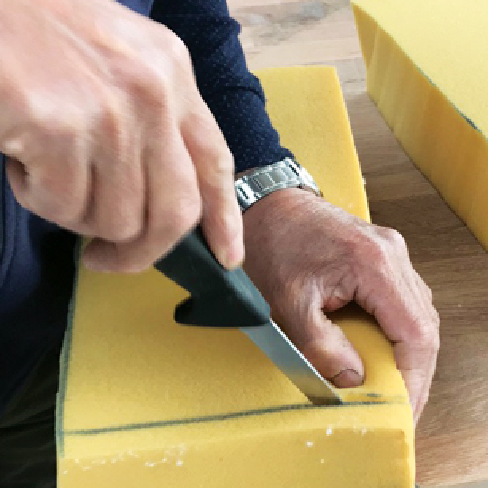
Width of the knife seen at 237,312 please. (Unit: centimeters) Round it. Leave out the unit.
Answer:
3
In the actual world, the wristwatch seen at 272,182 is how far from the yellow foam block seen at 224,412 (centimeters)? Round it. Leave out the unit.
Answer:
17
What's the camera's distance to the knife seen at 237,312 (centimeters)? Round it. Leave out the unit.
Answer:
73
